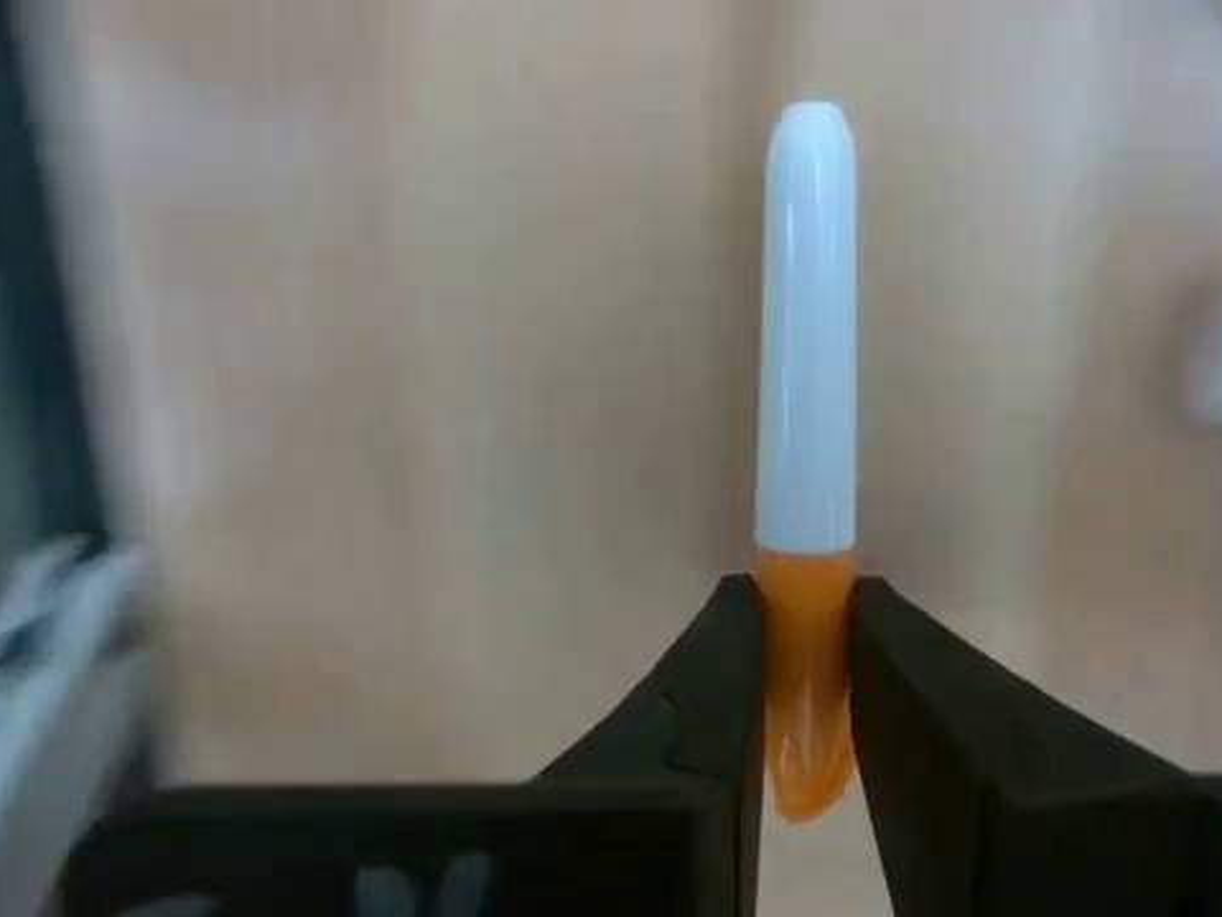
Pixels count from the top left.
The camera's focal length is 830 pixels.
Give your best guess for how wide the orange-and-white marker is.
My estimate is 1.1 centimetres.
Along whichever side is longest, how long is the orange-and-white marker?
8.5 centimetres.
